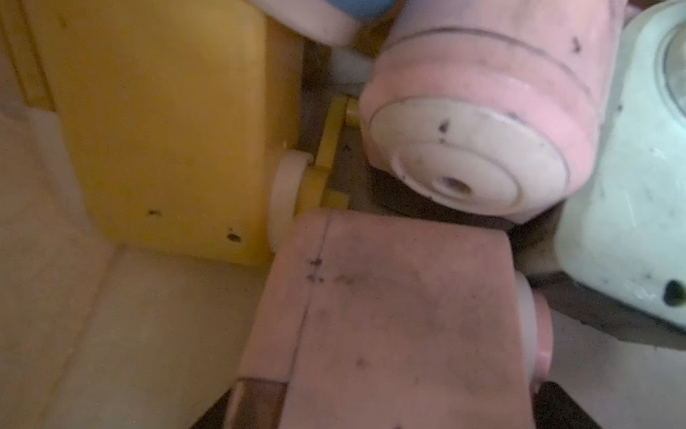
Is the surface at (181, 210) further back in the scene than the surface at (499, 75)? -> yep
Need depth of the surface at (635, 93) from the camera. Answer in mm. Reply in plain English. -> I'd estimate 80 mm.
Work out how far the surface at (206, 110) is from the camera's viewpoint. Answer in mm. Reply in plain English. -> It's roughly 95 mm from the lens.
